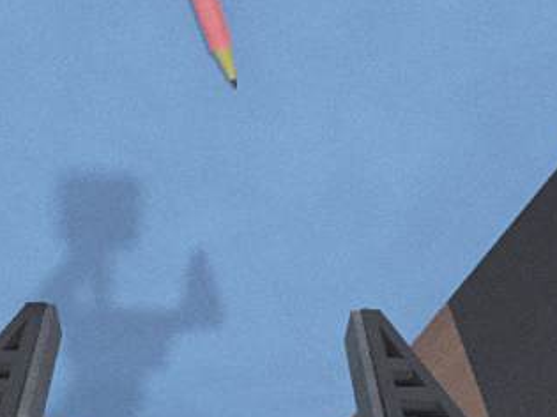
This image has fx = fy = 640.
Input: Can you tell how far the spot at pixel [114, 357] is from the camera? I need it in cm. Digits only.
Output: 49.8
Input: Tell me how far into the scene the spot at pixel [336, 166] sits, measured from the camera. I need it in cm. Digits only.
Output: 40.0
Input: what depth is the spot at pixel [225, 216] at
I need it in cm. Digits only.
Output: 41.7
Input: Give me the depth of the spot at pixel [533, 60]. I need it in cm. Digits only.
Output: 36.7
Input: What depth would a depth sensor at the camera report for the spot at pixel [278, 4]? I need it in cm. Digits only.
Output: 33.5
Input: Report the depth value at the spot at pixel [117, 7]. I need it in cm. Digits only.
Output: 32.7
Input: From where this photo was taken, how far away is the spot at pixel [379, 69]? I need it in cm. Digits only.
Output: 36.2
